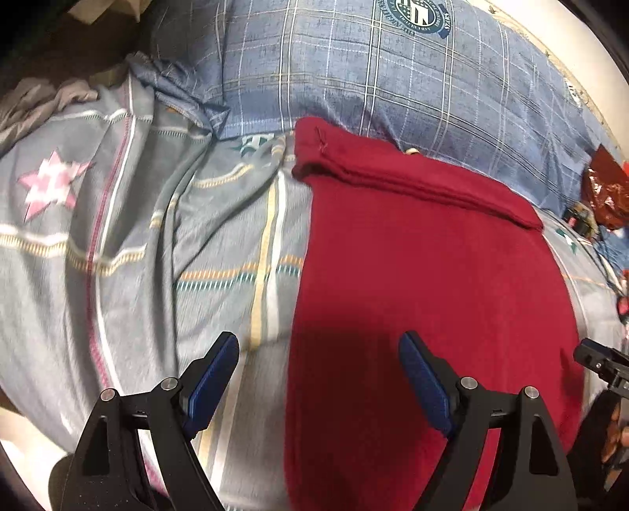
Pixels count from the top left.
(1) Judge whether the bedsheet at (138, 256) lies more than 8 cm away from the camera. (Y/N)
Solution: Y
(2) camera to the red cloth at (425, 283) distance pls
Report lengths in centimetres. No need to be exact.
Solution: 17 cm
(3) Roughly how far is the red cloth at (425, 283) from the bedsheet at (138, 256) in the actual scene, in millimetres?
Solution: 232 mm
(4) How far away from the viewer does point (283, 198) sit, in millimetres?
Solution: 217 mm
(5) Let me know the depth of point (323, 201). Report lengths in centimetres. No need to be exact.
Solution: 21 cm
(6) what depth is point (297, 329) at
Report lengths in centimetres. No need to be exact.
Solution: 14 cm
